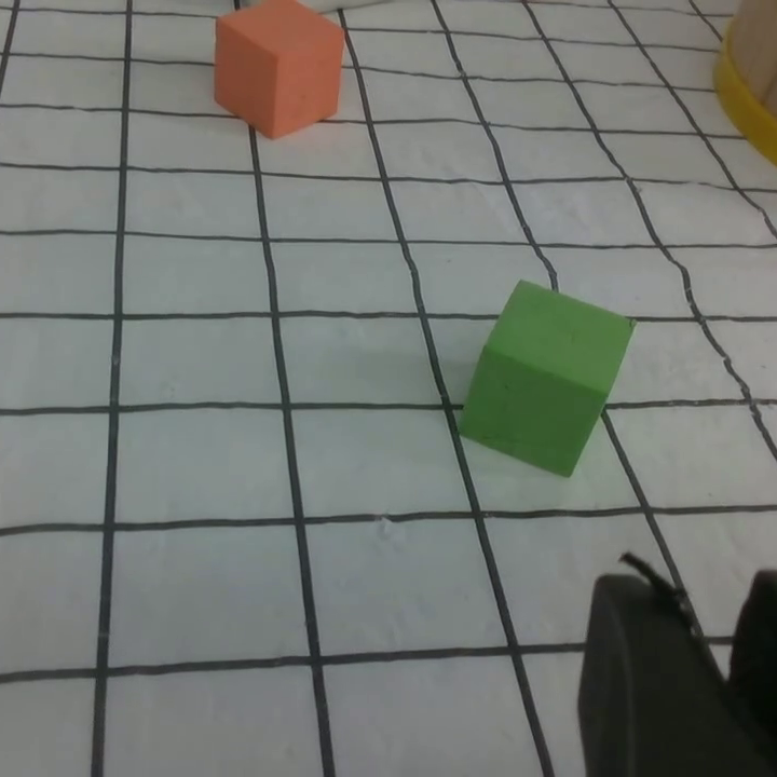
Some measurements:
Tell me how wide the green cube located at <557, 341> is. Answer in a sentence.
In reality, the green cube located at <557, 341> is 3.3 centimetres wide.
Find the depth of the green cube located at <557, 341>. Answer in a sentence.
Seen from the camera, the green cube located at <557, 341> lies at a depth of 25.7 centimetres.
